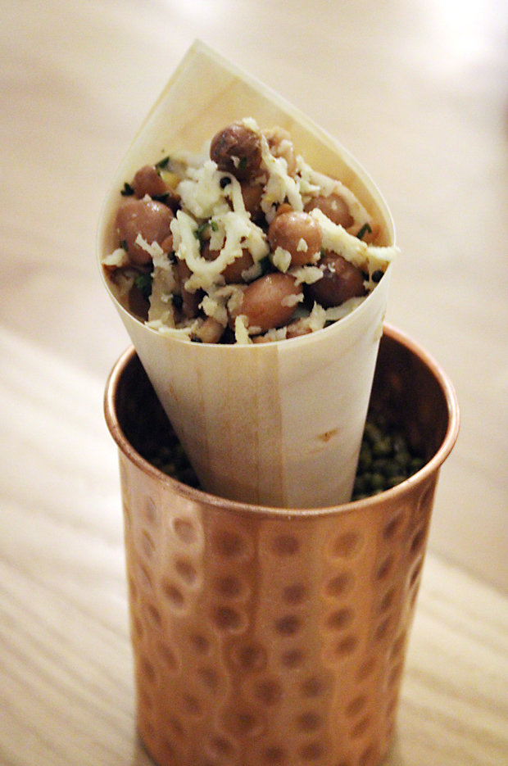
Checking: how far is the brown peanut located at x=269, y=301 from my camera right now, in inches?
about 10.2 in
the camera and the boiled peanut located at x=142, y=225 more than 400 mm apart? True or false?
false
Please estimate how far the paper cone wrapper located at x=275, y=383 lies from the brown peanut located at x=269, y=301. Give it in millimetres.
about 18 mm
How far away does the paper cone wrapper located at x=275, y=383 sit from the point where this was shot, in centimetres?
about 25.7 cm
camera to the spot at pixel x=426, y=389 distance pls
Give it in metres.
about 0.309 m
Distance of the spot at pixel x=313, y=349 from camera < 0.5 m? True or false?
true
